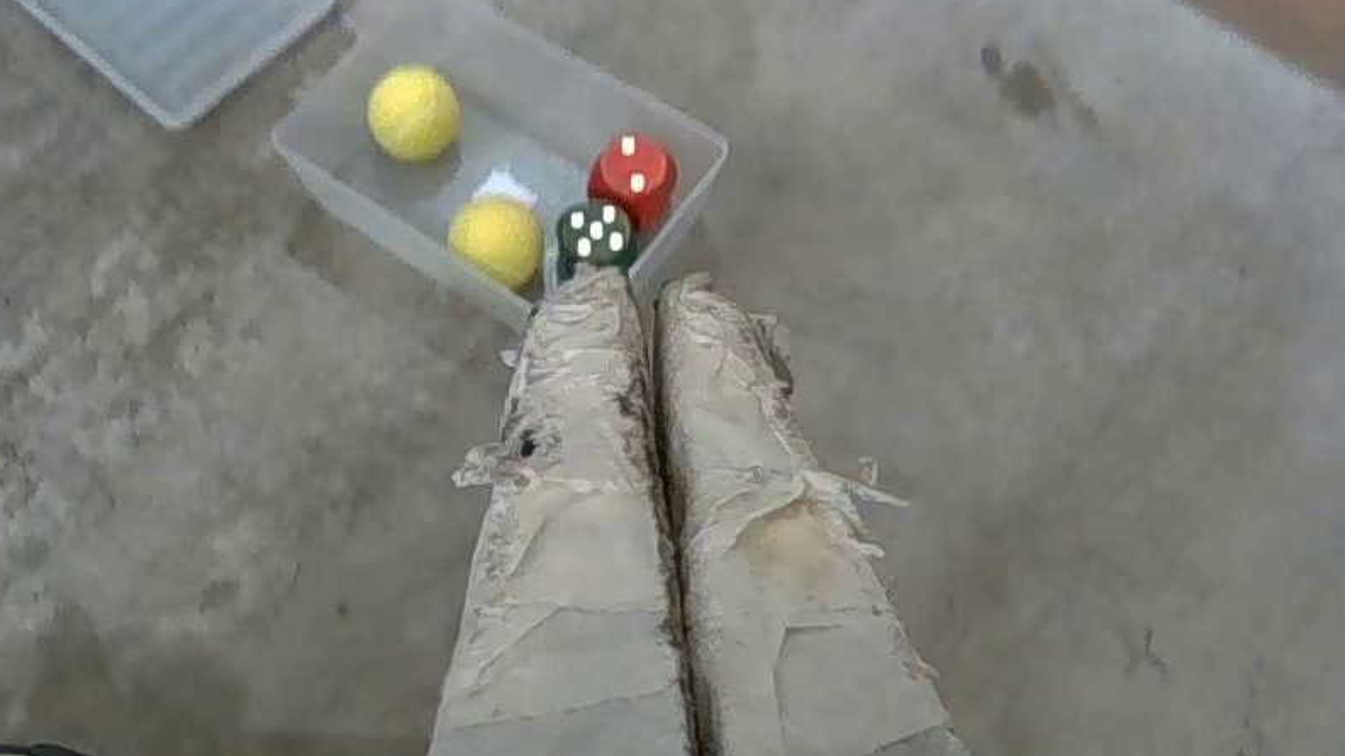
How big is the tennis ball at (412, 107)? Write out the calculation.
Actual size ≈ 7.0 cm
Opposite edges: (412, 65), (412, 161)
Size in the image = 161 - 65 = 96 px
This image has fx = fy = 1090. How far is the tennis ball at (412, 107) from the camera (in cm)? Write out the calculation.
Depth = focal length × actual size / size in the image = 1090 × 7.0 / 96 = 79.5 cm
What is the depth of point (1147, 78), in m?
0.838
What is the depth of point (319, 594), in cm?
70.0
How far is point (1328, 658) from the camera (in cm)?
66.6
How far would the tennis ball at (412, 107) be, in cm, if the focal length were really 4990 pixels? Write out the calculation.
Depth = focal length × actual size / size in the image = 4990 × 7.0 / 96 = 363.9 cm
